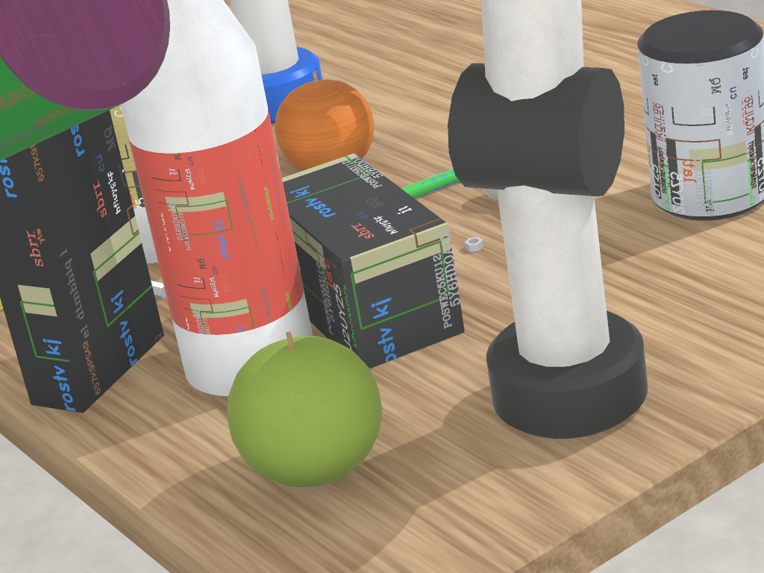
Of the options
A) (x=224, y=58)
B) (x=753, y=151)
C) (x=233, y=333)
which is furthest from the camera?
(x=753, y=151)

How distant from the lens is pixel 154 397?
104.3cm

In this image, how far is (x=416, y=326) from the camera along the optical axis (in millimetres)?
1036

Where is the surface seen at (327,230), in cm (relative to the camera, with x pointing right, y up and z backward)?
(-3.0, 3.1, -103.3)

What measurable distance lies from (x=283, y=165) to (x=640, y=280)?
0.32 meters

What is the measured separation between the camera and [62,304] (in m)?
1.01

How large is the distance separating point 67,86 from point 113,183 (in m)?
0.58

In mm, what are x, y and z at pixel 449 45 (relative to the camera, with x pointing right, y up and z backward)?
(53, 188, -1443)

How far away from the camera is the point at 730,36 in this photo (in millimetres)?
1086

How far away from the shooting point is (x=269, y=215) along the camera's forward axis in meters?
0.99

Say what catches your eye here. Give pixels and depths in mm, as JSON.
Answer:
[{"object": "box", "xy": [371, 261], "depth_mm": 1007}, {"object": "can", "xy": [704, 113], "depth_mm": 1087}]

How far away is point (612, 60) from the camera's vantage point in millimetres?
1367

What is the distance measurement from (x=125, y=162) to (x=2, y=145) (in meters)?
0.65

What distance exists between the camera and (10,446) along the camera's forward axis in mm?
2852

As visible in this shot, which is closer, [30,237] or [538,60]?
[538,60]

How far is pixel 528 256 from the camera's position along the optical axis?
2.993 feet

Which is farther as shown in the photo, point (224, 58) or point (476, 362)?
point (476, 362)

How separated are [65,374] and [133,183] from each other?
0.18 metres
